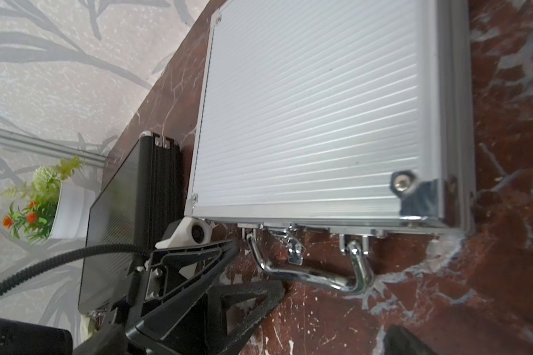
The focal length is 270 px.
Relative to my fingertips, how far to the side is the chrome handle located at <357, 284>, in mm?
67 to the right
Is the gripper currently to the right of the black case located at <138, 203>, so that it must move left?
yes
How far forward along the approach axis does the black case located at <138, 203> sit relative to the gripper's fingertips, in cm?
24.1
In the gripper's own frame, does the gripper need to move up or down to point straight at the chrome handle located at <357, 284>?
down
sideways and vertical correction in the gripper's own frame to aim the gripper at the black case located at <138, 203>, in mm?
152 to the left; 90 down
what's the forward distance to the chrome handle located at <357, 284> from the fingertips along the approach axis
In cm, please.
6.6
